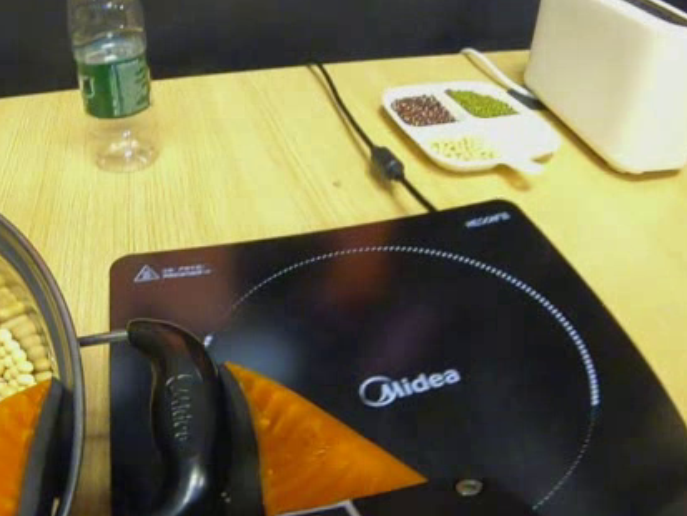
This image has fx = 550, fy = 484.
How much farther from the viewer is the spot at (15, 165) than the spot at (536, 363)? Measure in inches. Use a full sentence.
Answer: Relative to the camera, the spot at (15, 165) is deeper than the spot at (536, 363) by 6.6in.
